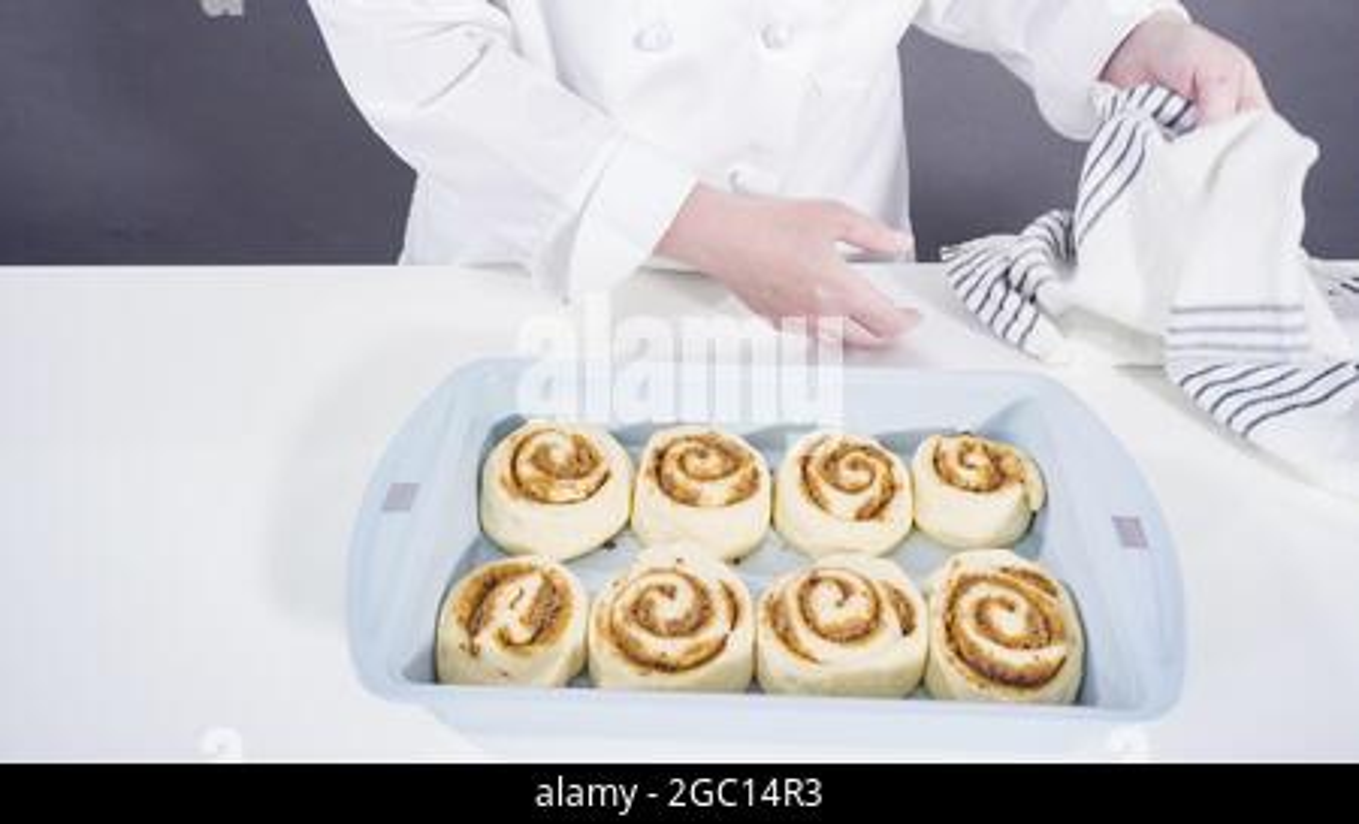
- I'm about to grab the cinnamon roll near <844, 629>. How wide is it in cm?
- The cinnamon roll near <844, 629>: about 7.8 cm.
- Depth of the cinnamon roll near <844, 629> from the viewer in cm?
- Roughly 89.1 cm from the viewpoint.
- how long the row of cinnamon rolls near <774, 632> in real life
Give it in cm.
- Around 29.5 cm, longest side.
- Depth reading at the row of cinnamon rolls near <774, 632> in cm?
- I'd say 89.5 cm.
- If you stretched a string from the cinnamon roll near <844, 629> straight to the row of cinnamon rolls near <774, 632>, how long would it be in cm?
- approx 3.2 cm
